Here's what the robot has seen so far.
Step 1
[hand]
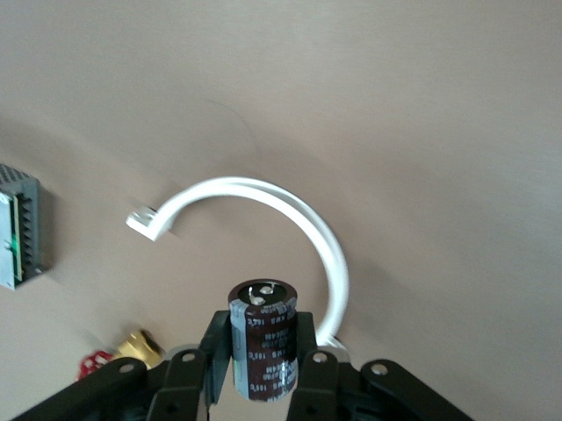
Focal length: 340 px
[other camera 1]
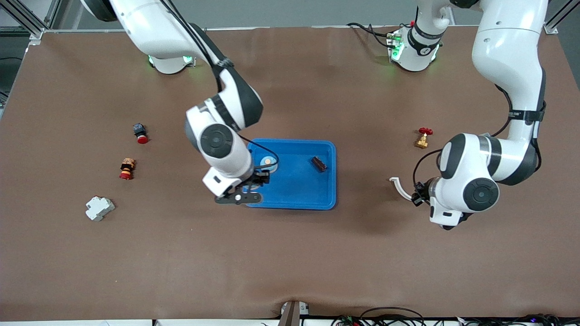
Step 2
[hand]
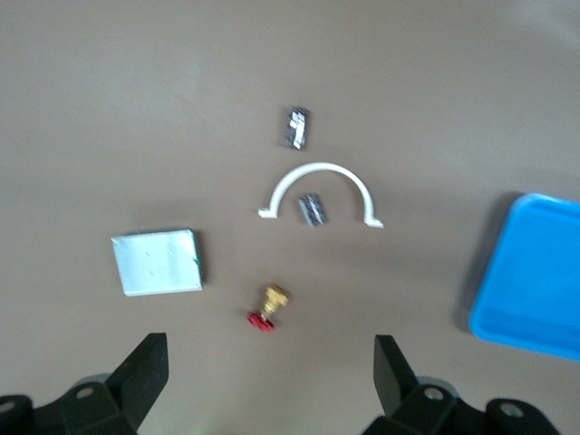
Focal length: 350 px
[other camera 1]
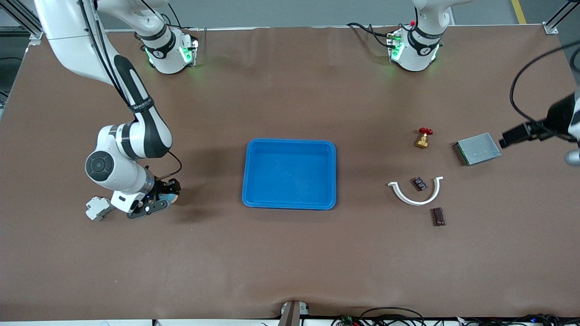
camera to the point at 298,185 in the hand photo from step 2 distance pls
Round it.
0.58 m
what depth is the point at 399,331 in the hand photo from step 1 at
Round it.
0.26 m
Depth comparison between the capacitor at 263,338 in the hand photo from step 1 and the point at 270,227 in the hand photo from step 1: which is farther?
The point at 270,227 in the hand photo from step 1
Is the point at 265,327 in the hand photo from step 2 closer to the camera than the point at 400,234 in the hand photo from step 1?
Nope
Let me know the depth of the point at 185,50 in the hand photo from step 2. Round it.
0.53 m
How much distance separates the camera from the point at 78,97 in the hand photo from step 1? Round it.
0.27 m
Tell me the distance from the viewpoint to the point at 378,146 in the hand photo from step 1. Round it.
0.22 m
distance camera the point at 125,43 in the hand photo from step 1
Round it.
0.24 m
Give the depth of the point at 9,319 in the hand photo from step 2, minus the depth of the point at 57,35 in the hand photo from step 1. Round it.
0.37 m
